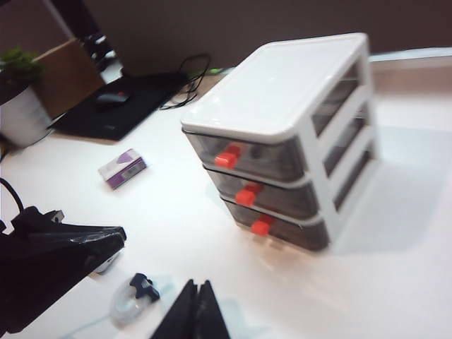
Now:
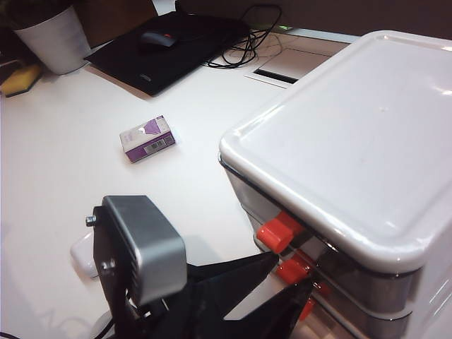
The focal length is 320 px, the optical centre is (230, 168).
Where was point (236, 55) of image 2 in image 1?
[182, 97]
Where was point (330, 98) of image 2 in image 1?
[244, 81]
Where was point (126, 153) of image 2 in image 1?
[107, 181]
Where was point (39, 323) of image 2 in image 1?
[63, 317]
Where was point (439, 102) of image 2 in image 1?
[300, 67]
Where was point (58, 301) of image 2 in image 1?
[75, 298]
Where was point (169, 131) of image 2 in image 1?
[140, 157]
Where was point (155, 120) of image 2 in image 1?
[125, 152]
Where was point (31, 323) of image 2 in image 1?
[55, 320]
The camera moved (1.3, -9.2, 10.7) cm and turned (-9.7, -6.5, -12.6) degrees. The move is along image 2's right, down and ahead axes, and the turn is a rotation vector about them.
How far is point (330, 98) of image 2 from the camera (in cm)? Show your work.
In image 1: (244, 81)
Lens distortion: small
Corrected for the turn = (244, 81) rotated by (9.7, 6.5, 12.6) degrees = (309, 28)
Disparity in y = 28 - 98 = -70 px
Pixels from centre = 28 - 168 = -140 px
Depth = (focal length * move down - pixels from centre * move ahead) / disparity = (320 * (-9.2) - (-140) * 10.7) / (-70) = (-2944 - (-1498)) / (-70) = -1446 / (-70) = 20.7 cm
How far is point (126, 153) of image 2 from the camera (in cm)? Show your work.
In image 1: (107, 181)
Lens distortion: small
Corrected for the turn = (107, 181) rotated by (9.7, 6.5, 12.6) degrees = (151, 105)
Disparity in y = 105 - 153 = -48 px
Pixels from centre = 105 - 168 = -63 px
Depth = (focal length * move down - pixels from centre * move ahead) / disparity = (320 * (-9.2) - (-63) * 10.7) / (-48) = (-2944 - (-674.1)) / (-48) = -2269.9 / (-48) = 47.3 cm
